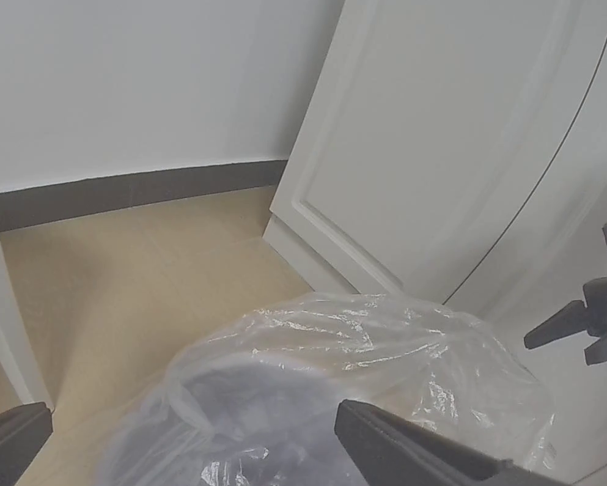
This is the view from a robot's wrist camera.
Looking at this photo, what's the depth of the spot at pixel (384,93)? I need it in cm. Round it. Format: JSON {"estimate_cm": 51}
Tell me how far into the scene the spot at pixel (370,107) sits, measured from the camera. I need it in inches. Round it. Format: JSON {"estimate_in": 21}
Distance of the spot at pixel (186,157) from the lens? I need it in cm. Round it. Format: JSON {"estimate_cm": 72}
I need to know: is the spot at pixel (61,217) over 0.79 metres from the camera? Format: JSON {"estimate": false}
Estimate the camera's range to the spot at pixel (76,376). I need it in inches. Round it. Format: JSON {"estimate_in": 13}
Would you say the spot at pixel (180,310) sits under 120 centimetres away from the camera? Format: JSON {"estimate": true}
